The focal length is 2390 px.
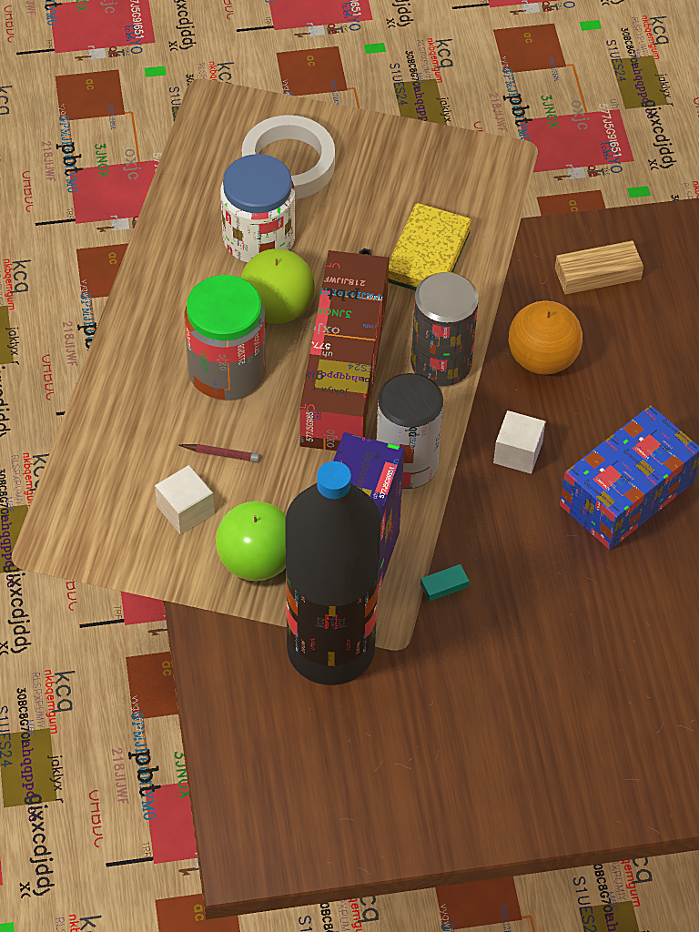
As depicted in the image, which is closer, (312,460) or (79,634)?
(312,460)

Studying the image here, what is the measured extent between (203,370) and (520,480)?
35.1cm

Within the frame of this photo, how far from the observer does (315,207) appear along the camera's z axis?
2.70 meters

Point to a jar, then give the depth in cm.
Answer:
(257, 206), 257.0 cm

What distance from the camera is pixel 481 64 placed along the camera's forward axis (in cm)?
376.0

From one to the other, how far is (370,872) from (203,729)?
0.724 ft

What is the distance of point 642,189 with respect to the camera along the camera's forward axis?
3624 mm

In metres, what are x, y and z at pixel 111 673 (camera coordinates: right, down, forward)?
(-0.313, 0.274, 3.152)

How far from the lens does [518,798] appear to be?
2300 mm

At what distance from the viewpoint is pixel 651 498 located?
243.9cm

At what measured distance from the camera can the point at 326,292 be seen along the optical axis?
100.20 inches

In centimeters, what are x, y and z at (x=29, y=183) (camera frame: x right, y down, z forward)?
(-48.3, -42.6, 361.2)

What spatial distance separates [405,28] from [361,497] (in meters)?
1.78

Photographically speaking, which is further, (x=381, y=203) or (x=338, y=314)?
(x=381, y=203)

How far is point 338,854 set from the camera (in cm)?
226.5

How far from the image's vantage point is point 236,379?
8.259 feet

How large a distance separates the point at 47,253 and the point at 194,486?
3.886 ft

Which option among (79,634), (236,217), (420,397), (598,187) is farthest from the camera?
(598,187)
